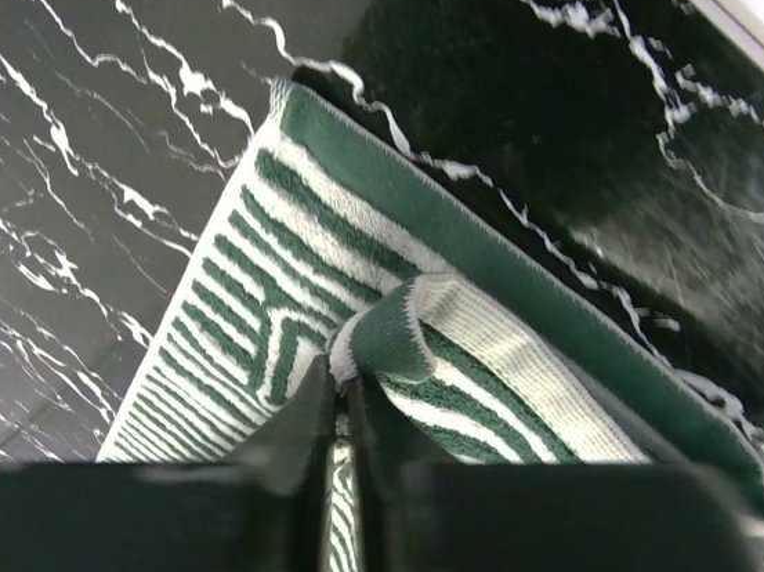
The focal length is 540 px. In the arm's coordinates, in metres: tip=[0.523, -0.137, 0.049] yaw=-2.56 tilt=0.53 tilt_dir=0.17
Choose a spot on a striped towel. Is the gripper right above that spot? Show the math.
Striped towel: at (335, 250)
Where the gripper would land: (390, 299)
Offset right in the image ~ -0.020 m
Offset up in the image ~ 0.012 m
Image right, in the arm's axes = (cos(yaw), sin(yaw)) = (cos(-2.56), sin(-2.56)) = (-0.836, -0.549)
Image up, in the arm's axes = (-sin(yaw), cos(yaw)) = (0.549, -0.836)
Move = offset right * image right + offset up * image up = -0.020 * (-0.836, -0.549) + 0.012 * (0.549, -0.836) = (0.023, 0.001) m
Target = tip + move = (0.523, -0.137) + (0.023, 0.001) = (0.546, -0.136) m
Length of the move = sqrt(0.023**2 + 0.001**2) = 0.023 m
Lined up (within 0.02 m)? 0.023 >= 0.02, so no
